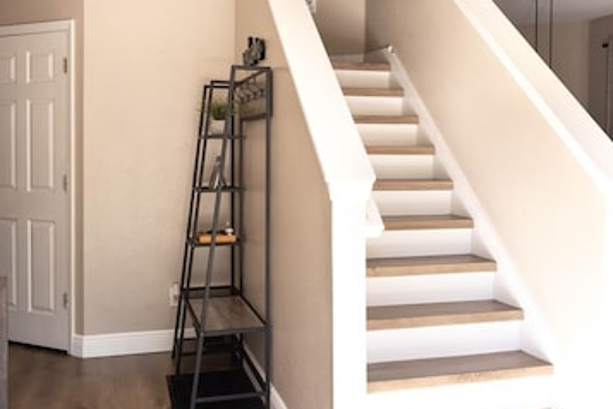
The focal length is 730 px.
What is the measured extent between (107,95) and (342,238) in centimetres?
256

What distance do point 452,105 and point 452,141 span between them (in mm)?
198

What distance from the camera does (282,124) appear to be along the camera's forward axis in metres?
3.25

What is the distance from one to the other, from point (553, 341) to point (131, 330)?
268 cm

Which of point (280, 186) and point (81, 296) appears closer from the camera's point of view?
point (280, 186)

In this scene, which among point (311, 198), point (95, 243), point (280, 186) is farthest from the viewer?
point (95, 243)

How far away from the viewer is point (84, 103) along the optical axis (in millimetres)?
4473

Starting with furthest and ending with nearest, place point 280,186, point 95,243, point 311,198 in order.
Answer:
1. point 95,243
2. point 280,186
3. point 311,198

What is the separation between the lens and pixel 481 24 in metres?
3.52

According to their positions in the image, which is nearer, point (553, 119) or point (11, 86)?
point (553, 119)

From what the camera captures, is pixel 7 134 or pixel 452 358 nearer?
pixel 452 358

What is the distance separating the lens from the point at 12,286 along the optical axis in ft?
16.0

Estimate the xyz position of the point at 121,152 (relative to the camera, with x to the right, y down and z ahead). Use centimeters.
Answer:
(-113, -32, 456)

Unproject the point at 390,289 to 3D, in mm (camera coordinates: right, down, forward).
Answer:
(381, 381, 3310)

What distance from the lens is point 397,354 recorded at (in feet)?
10.1

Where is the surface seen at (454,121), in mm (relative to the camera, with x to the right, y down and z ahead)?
(802, -452, 3916)

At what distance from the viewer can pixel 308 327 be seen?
284 centimetres

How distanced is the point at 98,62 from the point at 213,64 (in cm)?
69

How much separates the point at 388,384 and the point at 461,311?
1.92 feet

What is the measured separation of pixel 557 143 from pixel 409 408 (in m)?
1.19

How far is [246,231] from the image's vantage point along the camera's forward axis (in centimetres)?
418

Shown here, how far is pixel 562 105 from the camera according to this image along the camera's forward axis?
9.76ft

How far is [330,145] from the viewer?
262 centimetres
